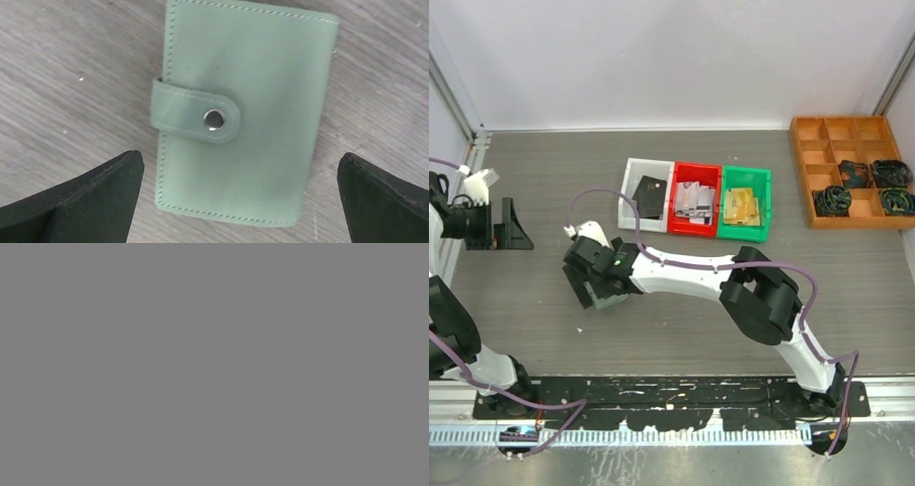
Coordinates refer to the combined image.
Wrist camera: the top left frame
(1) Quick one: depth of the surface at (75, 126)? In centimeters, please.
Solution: 18.4 centimeters
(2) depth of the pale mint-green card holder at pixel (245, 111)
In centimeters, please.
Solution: 15.6 centimeters
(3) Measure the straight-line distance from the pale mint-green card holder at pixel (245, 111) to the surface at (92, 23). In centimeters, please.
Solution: 8.6 centimeters
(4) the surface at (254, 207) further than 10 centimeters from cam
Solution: yes
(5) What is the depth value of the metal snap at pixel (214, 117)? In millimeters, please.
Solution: 158 millimeters
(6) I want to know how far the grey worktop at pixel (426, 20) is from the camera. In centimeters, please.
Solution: 15.5 centimeters
